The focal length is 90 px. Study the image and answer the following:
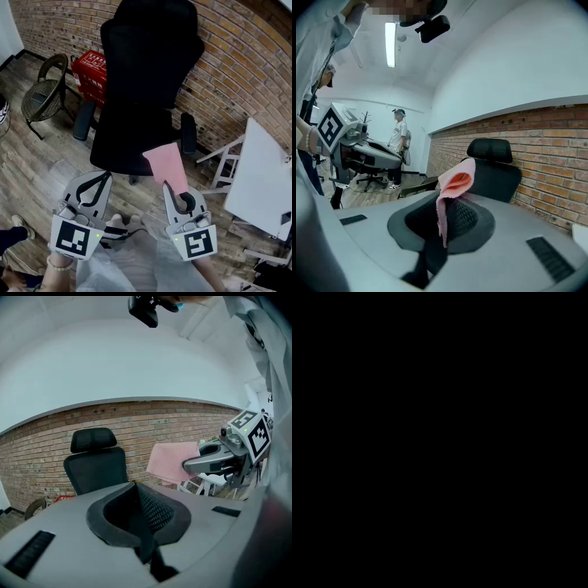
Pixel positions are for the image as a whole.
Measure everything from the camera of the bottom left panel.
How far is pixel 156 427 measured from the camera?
940 mm

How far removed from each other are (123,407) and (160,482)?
0.95 metres

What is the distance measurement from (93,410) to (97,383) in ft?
0.87

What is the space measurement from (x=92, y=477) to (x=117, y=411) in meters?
0.67

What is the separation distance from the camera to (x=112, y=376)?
618mm

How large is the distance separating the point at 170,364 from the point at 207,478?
46.63 inches

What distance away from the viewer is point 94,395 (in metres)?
0.60

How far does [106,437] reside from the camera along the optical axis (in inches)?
25.60

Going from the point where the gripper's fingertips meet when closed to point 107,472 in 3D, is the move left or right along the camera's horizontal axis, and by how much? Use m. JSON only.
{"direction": "left", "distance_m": 0.323}

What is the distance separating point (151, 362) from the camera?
70.5 centimetres

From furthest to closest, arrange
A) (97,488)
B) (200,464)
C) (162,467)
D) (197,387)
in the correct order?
(197,387), (97,488), (162,467), (200,464)

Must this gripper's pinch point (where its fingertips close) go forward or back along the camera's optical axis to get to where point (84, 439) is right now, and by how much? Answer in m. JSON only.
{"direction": "forward", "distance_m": 0.437}

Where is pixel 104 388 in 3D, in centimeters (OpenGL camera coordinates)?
(-34.7, 46.4, -61.3)

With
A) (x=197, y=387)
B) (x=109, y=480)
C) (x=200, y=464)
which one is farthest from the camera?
(x=197, y=387)

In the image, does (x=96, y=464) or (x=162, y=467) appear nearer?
(x=162, y=467)

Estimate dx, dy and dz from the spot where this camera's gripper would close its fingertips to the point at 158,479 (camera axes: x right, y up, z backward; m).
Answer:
(0.155, -0.393, -0.855)

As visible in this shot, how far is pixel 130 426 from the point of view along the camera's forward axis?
2.799 feet

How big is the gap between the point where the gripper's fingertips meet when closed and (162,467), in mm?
103

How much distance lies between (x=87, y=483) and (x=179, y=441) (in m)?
1.06

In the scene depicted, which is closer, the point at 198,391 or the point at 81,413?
the point at 81,413

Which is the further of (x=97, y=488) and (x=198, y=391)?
(x=198, y=391)

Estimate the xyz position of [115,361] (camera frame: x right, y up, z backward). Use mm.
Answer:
(-276, 777, -606)

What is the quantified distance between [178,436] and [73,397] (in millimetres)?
1180

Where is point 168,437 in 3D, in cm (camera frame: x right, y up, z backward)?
(26.1, 5.5, -98.9)

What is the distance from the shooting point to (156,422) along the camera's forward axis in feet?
3.08

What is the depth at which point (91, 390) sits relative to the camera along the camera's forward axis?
0.58 metres

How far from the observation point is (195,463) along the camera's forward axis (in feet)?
0.54
